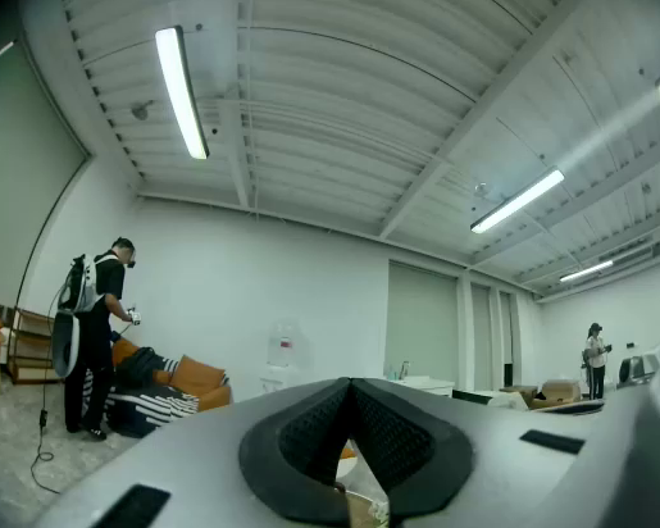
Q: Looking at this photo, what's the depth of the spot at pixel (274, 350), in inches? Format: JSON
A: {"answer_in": 70}
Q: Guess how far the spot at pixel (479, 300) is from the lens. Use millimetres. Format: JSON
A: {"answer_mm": 3090}
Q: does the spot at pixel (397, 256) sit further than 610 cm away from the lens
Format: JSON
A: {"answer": false}
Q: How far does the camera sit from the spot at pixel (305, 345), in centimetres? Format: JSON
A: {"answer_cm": 210}
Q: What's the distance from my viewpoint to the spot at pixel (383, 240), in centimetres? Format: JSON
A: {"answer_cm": 271}
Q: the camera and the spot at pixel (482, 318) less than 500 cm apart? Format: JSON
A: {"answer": true}
